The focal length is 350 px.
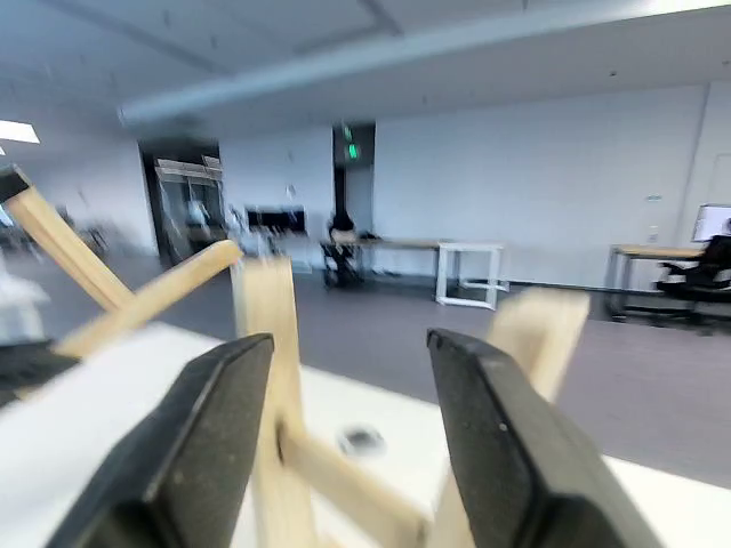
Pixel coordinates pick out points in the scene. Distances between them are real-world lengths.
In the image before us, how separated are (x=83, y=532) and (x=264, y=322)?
0.118 metres

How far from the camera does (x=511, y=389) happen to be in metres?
0.064

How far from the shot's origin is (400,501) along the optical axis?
0.136 metres

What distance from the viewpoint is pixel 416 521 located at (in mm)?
130

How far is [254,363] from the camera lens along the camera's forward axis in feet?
0.279

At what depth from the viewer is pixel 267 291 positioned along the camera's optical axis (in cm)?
16.0

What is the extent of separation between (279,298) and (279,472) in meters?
0.088

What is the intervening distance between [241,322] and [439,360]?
10.2 cm

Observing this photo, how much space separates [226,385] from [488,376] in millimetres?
52

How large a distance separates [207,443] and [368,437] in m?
0.336

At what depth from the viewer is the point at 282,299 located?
166 millimetres

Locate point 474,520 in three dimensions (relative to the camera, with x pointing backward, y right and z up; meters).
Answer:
(-0.068, 0.022, -0.043)

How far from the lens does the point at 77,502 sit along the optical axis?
4.9 cm

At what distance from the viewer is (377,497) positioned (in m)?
0.140

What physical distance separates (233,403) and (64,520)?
3.1 centimetres

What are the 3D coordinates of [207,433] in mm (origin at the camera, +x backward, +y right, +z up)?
(-63, -28, -24)

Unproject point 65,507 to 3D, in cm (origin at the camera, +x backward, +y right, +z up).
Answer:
(-27.9, -24.3, -17.0)

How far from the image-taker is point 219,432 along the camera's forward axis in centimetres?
6.7
